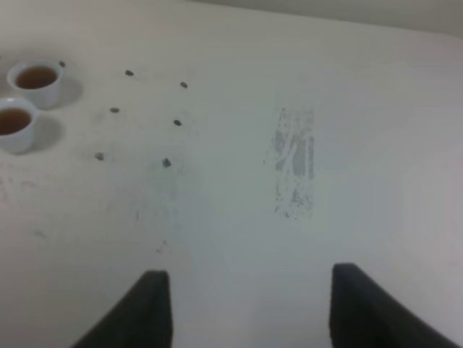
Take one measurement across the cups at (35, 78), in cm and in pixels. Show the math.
Actual size: about 5.1 cm
Opposite edges: (35, 61), (35, 104)
Apparent size = 104 - 61 = 43 px
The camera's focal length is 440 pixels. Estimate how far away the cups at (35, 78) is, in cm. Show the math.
Distance = focal length * actual size / apparent size = 440 * 5.1 / 43 = 52.2 cm
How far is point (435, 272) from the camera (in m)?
0.42
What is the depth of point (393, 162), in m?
0.51
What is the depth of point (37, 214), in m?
0.42
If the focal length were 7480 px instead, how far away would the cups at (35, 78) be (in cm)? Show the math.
Distance = focal length * actual size / apparent size = 7480 * 5.1 / 43 = 887.2 cm
